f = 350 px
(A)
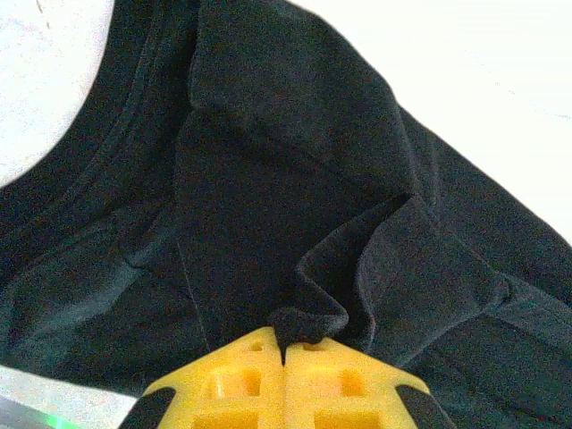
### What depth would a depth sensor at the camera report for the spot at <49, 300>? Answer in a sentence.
The distance between the lens and the spot at <49, 300> is 17.3 cm.

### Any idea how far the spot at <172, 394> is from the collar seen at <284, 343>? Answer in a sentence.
Measured in 3D, the distance from the spot at <172, 394> to the collar seen at <284, 343> is 2.7 cm.

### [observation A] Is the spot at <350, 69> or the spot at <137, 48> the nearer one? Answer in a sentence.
Of the spot at <350, 69> and the spot at <137, 48>, the lower depth value goes to the spot at <137, 48>.

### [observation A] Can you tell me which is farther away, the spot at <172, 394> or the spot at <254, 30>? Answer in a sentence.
Of the pair the spot at <172, 394> and the spot at <254, 30>, the one farther out is the spot at <254, 30>.

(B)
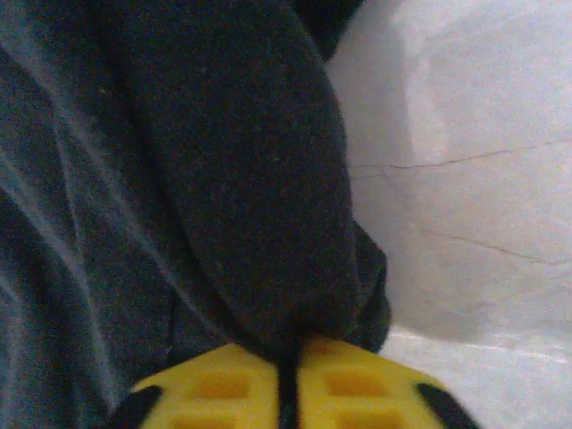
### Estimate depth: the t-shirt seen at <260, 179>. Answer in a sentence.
From the viewpoint of this photo, the t-shirt seen at <260, 179> is 7.2 cm away.

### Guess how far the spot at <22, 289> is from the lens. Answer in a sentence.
The spot at <22, 289> has a depth from the camera of 15.1 cm.

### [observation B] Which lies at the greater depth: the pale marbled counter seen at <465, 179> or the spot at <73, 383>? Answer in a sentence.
Comparing the pale marbled counter seen at <465, 179> with the spot at <73, 383>, the object at greater depth is the spot at <73, 383>.

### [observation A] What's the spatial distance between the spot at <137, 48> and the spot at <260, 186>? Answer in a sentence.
The distance from the spot at <137, 48> to the spot at <260, 186> is 9.8 cm.

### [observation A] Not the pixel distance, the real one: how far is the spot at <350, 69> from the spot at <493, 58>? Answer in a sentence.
In the real scene, the spot at <350, 69> and the spot at <493, 58> are separated by 13.4 cm, point to point.

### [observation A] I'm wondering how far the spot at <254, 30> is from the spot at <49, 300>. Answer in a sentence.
The Euclidean distance from the spot at <49, 300> to the spot at <254, 30> measures 17.8 cm.

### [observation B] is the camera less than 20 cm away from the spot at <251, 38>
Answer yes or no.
Yes.

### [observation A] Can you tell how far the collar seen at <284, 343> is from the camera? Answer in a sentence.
The collar seen at <284, 343> is at a depth of 7.9 cm.

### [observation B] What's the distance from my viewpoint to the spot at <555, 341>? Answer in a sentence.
The z-distance from the camera to the spot at <555, 341> is 7.8 cm.

